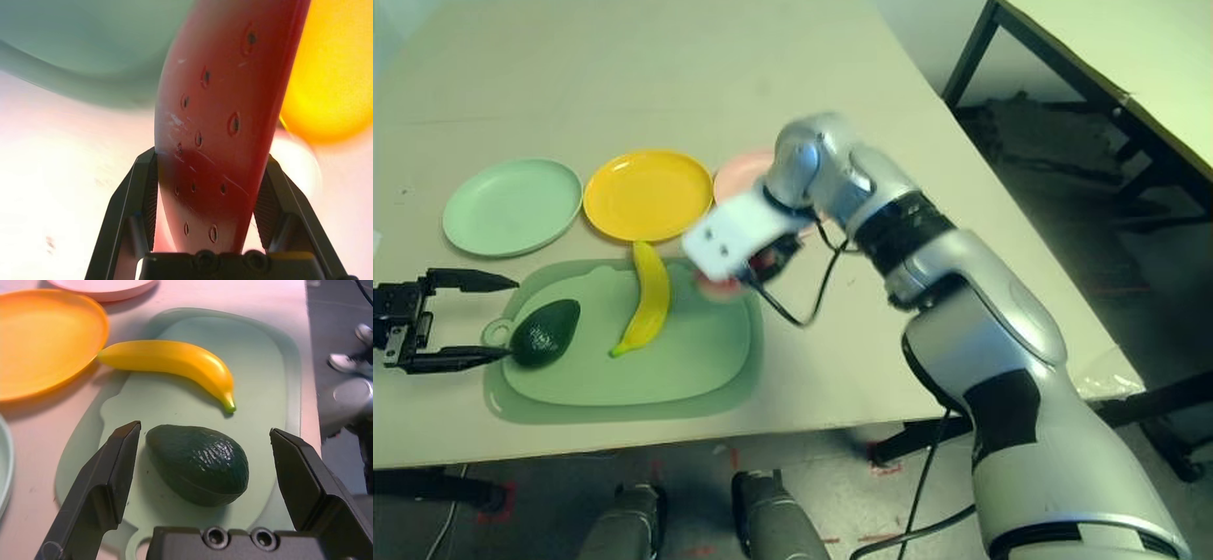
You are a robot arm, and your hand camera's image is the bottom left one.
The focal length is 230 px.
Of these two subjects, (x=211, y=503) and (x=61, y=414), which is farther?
(x=61, y=414)

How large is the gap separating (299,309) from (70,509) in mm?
435

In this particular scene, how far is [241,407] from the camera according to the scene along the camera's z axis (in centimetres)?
25.9

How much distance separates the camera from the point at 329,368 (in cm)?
140.1

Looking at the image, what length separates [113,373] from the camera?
284 millimetres

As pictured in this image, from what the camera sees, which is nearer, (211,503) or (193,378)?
(211,503)

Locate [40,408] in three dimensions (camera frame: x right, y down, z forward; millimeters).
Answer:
(-161, -13, 255)

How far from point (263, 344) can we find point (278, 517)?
231 mm

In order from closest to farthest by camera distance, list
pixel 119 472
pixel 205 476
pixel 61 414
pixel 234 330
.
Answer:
pixel 119 472 < pixel 205 476 < pixel 61 414 < pixel 234 330

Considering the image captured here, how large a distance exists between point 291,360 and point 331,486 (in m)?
0.267

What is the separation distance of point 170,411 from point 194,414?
0.026 m

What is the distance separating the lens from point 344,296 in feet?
6.057

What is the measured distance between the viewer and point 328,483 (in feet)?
0.267

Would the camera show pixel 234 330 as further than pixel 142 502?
Yes

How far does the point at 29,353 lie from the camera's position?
292 millimetres

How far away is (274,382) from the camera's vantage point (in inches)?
11.13

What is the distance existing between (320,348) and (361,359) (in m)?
0.252

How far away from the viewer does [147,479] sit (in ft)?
0.691

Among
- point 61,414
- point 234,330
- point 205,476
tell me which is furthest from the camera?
point 234,330

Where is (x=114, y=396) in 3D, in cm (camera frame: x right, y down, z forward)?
(-8.1, -2.8, 26.2)

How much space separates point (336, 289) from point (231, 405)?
232.0 centimetres

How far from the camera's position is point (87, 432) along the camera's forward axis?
239 mm

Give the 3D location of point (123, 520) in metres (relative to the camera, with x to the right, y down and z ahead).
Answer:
(-0.052, 0.083, 0.192)
